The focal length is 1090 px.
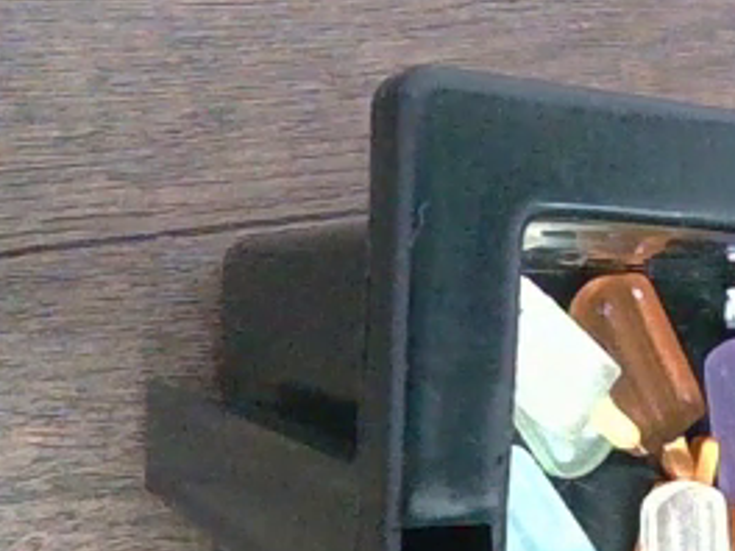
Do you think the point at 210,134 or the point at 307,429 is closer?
the point at 307,429

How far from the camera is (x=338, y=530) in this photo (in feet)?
0.282

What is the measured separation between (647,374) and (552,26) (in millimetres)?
56

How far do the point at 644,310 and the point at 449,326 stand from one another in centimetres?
9.8

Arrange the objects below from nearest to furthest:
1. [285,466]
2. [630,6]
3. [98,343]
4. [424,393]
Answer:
1. [424,393]
2. [285,466]
3. [98,343]
4. [630,6]

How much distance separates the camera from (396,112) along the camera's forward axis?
0.075 metres

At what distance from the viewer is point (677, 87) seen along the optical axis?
18.0 cm

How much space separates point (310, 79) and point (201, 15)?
0.68 inches

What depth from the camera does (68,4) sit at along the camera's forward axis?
14.2 centimetres

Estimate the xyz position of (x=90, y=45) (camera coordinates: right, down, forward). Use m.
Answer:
(-0.036, -0.030, 0.143)

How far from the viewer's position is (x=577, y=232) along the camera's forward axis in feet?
0.298

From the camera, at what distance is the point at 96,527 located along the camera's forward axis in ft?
0.470

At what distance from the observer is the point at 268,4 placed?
0.153m

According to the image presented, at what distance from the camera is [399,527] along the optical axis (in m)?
0.074

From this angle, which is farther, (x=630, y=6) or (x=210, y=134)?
(x=630, y=6)

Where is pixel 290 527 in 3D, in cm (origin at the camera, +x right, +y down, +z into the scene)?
(-0.7, 2.2, 9.6)

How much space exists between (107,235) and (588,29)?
0.082 m

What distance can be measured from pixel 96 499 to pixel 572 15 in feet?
0.334

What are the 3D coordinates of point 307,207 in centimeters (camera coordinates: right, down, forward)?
(-0.8, -1.0, 15.5)

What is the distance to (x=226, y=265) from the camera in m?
0.147

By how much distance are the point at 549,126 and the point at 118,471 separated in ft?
0.288

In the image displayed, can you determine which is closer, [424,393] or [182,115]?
[424,393]

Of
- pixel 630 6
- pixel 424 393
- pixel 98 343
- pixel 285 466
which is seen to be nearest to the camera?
pixel 424 393
